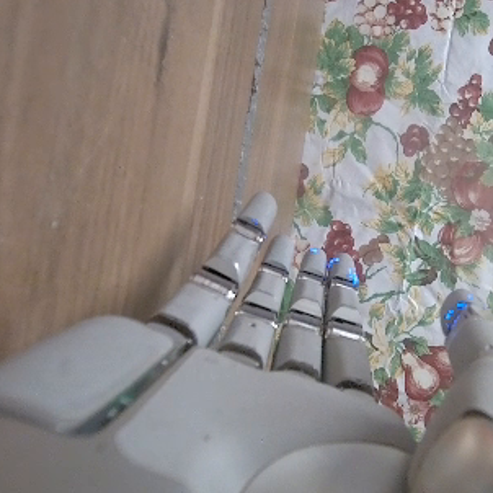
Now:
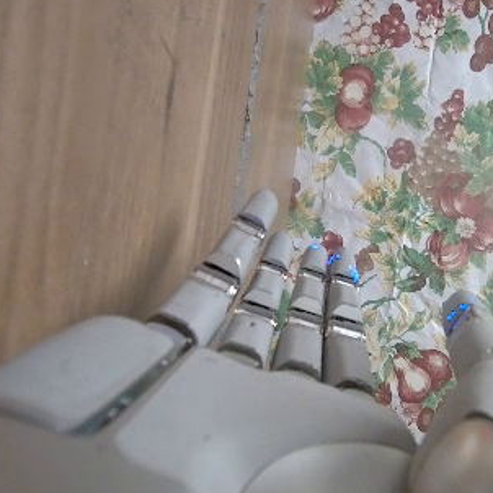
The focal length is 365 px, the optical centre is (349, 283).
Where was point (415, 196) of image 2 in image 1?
[428, 186]
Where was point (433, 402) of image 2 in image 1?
[441, 400]
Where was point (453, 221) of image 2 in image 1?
[466, 212]
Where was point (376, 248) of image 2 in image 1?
[386, 239]
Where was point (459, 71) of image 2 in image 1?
[478, 55]
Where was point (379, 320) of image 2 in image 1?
[387, 314]
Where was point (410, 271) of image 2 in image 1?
[421, 264]
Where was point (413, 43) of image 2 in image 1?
[430, 24]
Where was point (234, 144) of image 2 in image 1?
[238, 115]
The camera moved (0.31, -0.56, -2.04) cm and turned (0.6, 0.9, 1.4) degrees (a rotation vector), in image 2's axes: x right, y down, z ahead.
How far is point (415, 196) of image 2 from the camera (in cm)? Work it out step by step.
Same point in image 1: (428, 186)
Lens distortion: small, but non-square pixels can throw off triangulation
Depth by eye ≈ 55.8 cm
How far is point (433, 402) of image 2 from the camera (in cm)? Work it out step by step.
Same point in image 1: (441, 400)
Lens distortion: small, but non-square pixels can throw off triangulation
Depth by eye ≈ 56.0 cm
